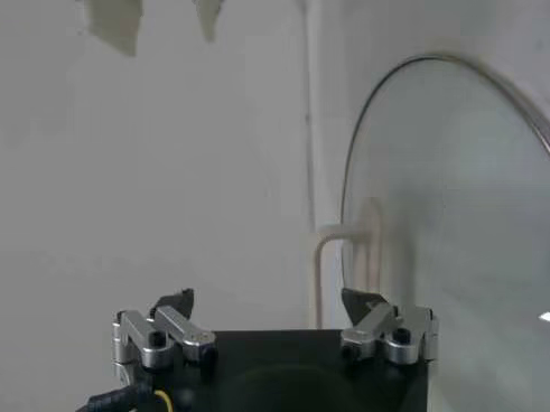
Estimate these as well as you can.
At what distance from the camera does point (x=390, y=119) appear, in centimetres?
27.4cm

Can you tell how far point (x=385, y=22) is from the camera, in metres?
0.267m

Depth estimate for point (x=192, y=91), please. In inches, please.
20.2in

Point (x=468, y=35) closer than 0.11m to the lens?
no

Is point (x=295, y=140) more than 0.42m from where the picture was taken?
yes

